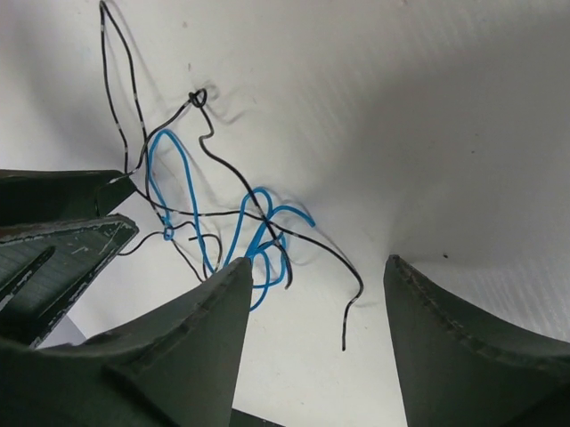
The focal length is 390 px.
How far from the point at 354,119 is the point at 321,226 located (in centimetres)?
5.4

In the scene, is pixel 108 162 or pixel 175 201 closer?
pixel 175 201

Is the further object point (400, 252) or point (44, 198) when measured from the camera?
point (44, 198)

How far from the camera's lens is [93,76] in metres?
0.218

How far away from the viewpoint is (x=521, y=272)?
11.8 cm

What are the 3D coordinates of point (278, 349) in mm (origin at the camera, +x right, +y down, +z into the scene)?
(-5, 89, 255)

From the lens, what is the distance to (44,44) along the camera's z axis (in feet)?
0.764

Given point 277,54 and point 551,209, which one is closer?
point 551,209

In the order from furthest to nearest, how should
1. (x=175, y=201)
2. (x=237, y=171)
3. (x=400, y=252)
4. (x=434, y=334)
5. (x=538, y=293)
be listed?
(x=175, y=201)
(x=237, y=171)
(x=400, y=252)
(x=538, y=293)
(x=434, y=334)

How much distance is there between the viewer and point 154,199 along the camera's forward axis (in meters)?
0.250

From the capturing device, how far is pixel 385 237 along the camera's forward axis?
0.480ft

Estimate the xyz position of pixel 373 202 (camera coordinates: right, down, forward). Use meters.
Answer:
(0.033, -0.004, 0.141)

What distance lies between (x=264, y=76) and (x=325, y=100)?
2.7 cm

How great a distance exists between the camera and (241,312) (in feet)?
0.424

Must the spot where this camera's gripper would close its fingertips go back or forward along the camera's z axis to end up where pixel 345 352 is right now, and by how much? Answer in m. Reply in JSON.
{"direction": "forward", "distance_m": 0.058}

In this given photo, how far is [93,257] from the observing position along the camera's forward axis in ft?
0.638

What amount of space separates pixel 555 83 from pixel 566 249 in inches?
1.93

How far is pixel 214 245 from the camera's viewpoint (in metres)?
0.234

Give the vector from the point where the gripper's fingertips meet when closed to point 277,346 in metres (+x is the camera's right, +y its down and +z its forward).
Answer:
(-0.017, 0.070, 0.103)

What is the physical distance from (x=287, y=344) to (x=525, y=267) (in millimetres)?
162

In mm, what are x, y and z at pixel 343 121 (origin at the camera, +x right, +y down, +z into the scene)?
(20, -32, 131)

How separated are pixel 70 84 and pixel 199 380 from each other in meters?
0.219

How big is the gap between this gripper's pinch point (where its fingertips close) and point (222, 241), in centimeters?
9.0

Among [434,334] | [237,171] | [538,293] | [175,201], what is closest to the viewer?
[434,334]

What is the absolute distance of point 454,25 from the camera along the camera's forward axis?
0.094 m

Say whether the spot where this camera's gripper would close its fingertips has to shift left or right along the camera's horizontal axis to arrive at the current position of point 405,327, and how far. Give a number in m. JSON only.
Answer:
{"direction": "right", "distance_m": 0.024}

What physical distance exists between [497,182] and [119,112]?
7.72 inches
